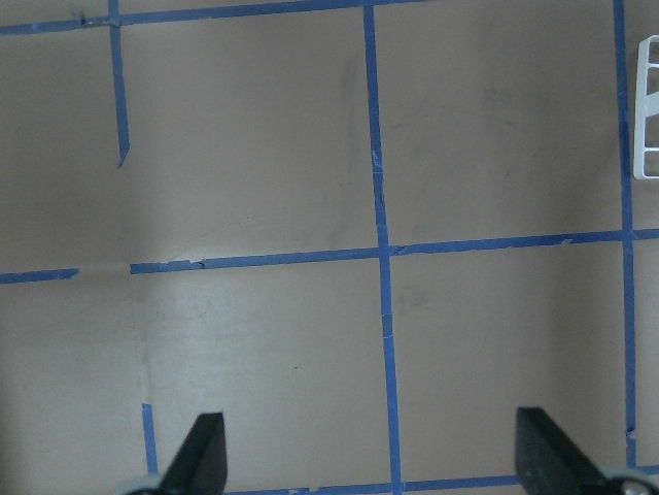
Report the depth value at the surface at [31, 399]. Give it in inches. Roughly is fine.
19
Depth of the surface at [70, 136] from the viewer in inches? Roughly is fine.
18
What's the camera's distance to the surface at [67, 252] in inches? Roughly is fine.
19
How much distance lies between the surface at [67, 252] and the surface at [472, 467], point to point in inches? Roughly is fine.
18
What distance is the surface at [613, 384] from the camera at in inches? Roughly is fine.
19
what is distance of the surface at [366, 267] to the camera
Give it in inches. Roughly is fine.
18
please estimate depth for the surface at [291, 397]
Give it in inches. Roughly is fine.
19
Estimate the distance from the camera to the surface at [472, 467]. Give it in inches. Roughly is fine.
19
